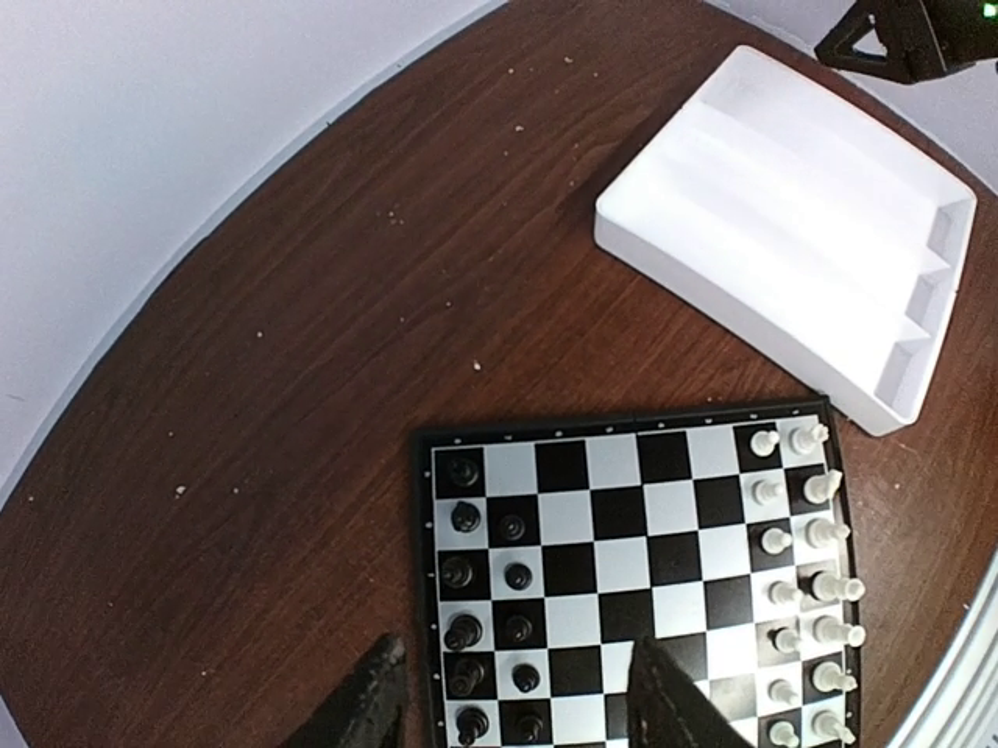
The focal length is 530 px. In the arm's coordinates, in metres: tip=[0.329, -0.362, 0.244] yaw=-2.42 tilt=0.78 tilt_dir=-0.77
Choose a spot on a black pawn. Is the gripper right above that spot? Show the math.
Black pawn: at (518, 575)
Where the gripper would land: (546, 603)
Offset right in the picture ≈ -0.017 m
Offset up in the picture ≈ 0.017 m
Picture right, in the arm's axes = (cos(yaw), sin(yaw)) = (cos(-2.42), sin(-2.42)) = (-0.751, -0.661)
Picture up, in the arm's axes = (-sin(yaw), cos(yaw)) = (0.661, -0.751)
Move = offset right · picture right + offset up · picture up = -0.017 · (-0.751, -0.661) + 0.017 · (0.661, -0.751) = (0.024, -0.002) m
Target = tip + move = (0.329, -0.362) + (0.024, -0.002) = (0.353, -0.364) m
Length of the move = √(0.024² + (-0.002)²) = 0.024 m
Lined up (within 0.02 m)? 0.024 ≥ 0.02, so no
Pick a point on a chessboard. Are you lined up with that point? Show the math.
Chessboard: at (577, 538)
Where the gripper would land: (546, 603)
Offset right in the picture ≈ 0.018 m
Offset up in the picture ≈ 0.039 m
Picture right, in the arm's axes = (cos(yaw), sin(yaw)) = (cos(-2.42), sin(-2.42)) = (-0.751, -0.661)
Picture up, in the arm's axes = (-sin(yaw), cos(yaw)) = (0.661, -0.751)
Move = offset right · picture right + offset up · picture up = 0.018 · (-0.751, -0.661) + 0.039 · (0.661, -0.751) = (0.012, -0.041) m
Target = tip + move = (0.329, -0.362) + (0.012, -0.041) = (0.341, -0.403) m
Length of the move = √(0.012² + (-0.041)²) = 0.043 m
Lined up (within 0.02 m)? 0.043 ≥ 0.02, so no
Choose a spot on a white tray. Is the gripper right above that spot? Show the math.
White tray: at (774, 206)
Where the gripper would land: (546, 603)
Offset right in the picture ≈ 0.194 m
Offset up in the picture ≈ 0.290 m
Picture right, in the arm's axes = (cos(yaw), sin(yaw)) = (cos(-2.42), sin(-2.42)) = (-0.751, -0.661)
Picture up, in the arm's axes = (-sin(yaw), cos(yaw)) = (0.661, -0.751)
Move = offset right · picture right + offset up · picture up = 0.194 · (-0.751, -0.661) + 0.290 · (0.661, -0.751) = (0.046, -0.346) m
Target = tip + move = (0.329, -0.362) + (0.046, -0.346) = (0.375, -0.708) m
Length of the move = √(0.046² + (-0.346)²) = 0.349 m
Lined up (within 0.02 m)? 0.349 ≥ 0.02, so no
